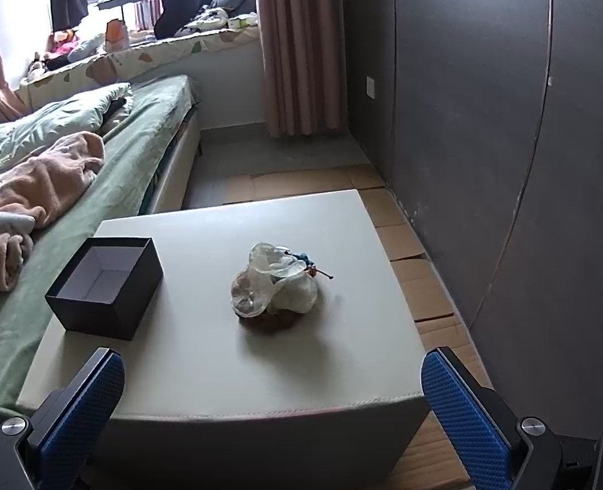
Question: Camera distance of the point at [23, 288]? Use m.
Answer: 0.41 m

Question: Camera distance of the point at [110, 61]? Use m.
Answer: 1.52 m

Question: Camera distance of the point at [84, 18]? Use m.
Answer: 1.79 m

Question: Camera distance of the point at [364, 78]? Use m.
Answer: 1.45 m

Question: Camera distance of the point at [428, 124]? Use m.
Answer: 0.96 m

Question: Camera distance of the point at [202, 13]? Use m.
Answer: 1.78 m

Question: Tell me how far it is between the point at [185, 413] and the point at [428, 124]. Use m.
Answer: 0.97 m

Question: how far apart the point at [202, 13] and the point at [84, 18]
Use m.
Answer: 0.96 m

